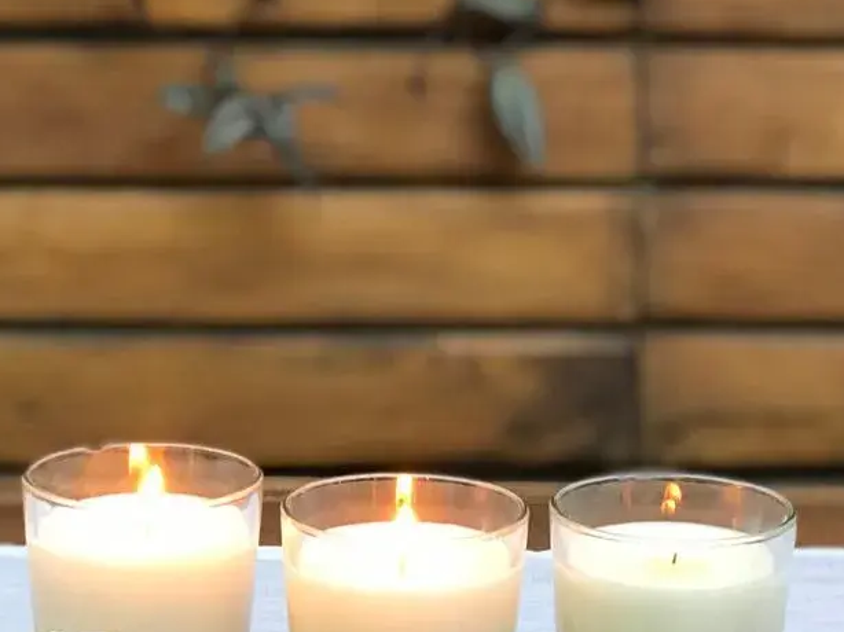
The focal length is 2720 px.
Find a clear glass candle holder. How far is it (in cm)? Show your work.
Location: (403, 580)
Edge pixels: (285, 573), (520, 585)
Span in pixels = sqrt((520 - 285)^2 + (585 - 573)^2) = 235 px
Physical span ≈ 7.3 cm
Distance from the camera = focal length * physical span / span in pixels = 2720 * 7.3 / 235 = 84.5 cm
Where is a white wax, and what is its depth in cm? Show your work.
Location: (668, 596)
Edge pixels: (556, 587), (782, 605)
Span in pixels = sqrt((782 - 556)^2 + (605 - 587)^2) = 227 px
Physical span ≈ 7.0 cm
Distance from the camera = focal length * physical span / span in pixels = 2720 * 7.0 / 227 = 83.9 cm
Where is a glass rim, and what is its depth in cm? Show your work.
Location: (676, 480)
Edge pixels: (551, 499), (796, 510)
Span in pixels = sqrt((796 - 551)^2 + (510 - 499)^2) = 245 px
Physical span ≈ 7.6 cm
Distance from the camera = focal length * physical span / span in pixels = 2720 * 7.6 / 245 = 84.4 cm
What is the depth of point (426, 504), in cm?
87.8
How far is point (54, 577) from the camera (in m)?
0.869
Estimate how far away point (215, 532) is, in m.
0.871
